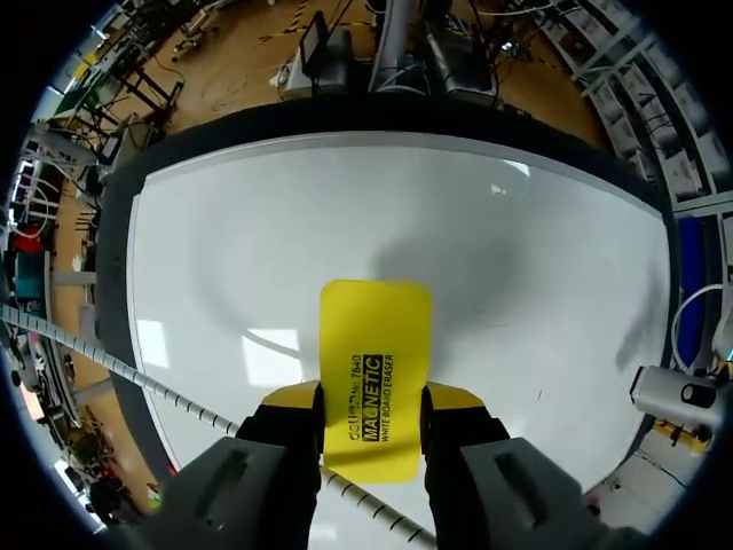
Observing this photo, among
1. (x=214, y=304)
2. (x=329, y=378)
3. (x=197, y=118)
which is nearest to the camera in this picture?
(x=329, y=378)

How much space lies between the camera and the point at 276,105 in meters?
0.181

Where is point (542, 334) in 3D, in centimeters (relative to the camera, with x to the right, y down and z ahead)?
(15.7, 4.9, 18.0)

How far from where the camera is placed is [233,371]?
0.574 ft

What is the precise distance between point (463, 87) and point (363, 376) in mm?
969

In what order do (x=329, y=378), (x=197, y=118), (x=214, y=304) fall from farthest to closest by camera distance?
(x=197, y=118) → (x=214, y=304) → (x=329, y=378)

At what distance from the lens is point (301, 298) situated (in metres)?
0.176

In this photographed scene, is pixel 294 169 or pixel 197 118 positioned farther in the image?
pixel 197 118

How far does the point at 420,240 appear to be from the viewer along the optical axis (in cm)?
17.8

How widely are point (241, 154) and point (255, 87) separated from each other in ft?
4.597

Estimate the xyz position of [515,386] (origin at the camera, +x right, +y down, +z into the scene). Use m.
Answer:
(0.133, 0.098, 0.180)

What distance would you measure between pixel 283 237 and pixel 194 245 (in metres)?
0.093

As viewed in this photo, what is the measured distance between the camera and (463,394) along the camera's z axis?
85mm

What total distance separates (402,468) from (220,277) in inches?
7.45

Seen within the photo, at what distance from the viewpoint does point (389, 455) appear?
0.087 m

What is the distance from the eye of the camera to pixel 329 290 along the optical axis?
93 millimetres

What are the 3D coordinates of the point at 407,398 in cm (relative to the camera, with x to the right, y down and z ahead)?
(1.4, 4.8, 8.9)

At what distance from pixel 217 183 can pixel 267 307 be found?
12.5 centimetres

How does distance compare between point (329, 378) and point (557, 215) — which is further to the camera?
point (557, 215)

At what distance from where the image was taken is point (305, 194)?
0.578 ft

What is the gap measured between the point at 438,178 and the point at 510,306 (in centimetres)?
12.2

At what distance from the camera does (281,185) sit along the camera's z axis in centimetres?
17.6

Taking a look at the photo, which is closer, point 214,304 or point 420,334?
point 420,334
